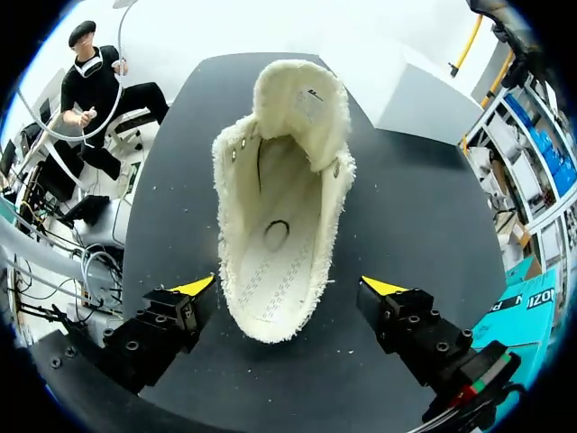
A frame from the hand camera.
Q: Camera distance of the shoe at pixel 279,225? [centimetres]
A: ~18.3 centimeters.
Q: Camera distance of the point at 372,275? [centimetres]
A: ~17.9 centimeters.
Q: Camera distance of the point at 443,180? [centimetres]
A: ~25.6 centimeters.
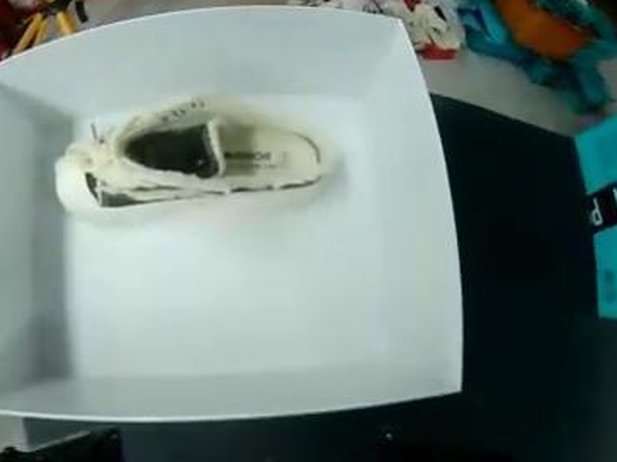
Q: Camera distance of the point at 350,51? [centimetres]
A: ~30.3 centimeters.
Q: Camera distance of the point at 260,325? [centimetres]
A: ~32.7 centimeters.
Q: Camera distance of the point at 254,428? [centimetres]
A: ~30.7 centimeters.
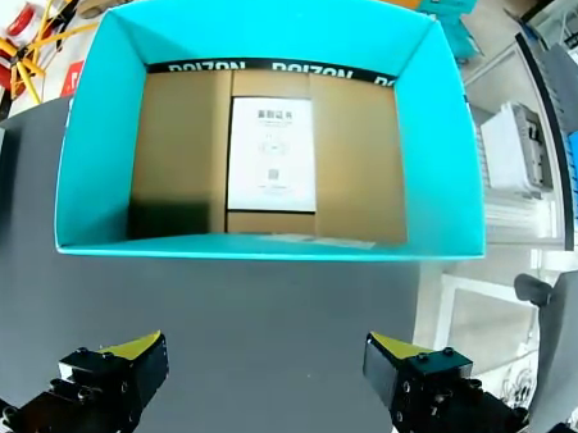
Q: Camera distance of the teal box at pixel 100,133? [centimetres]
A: ~24.1 centimeters.
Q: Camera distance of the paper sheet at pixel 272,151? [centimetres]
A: ~35.7 centimeters.
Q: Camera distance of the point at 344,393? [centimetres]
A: ~33.9 centimeters.
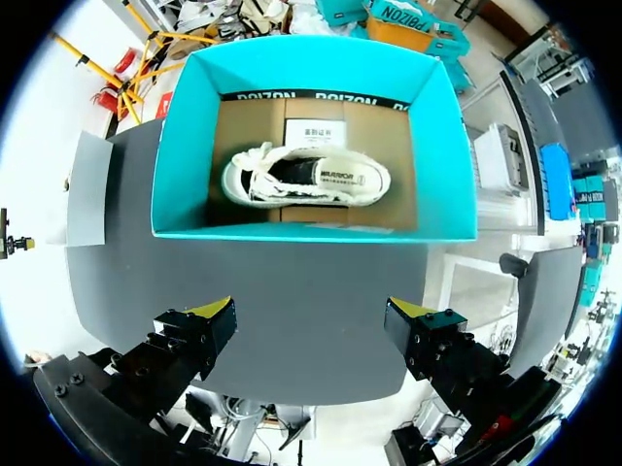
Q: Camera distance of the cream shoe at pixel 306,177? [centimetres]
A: ~26.6 centimeters.
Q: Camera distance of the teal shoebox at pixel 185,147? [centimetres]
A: ~24.4 centimeters.
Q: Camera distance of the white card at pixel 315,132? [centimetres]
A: ~34.4 centimeters.
